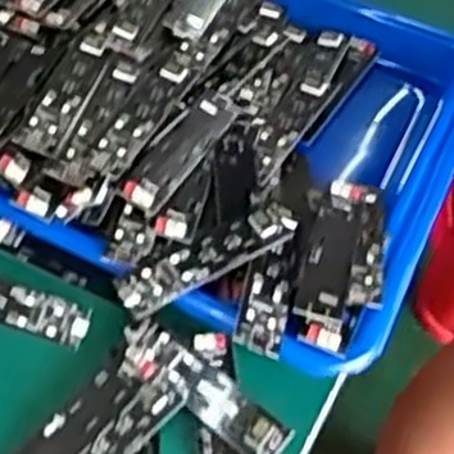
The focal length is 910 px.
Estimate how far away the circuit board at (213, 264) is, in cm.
45.4
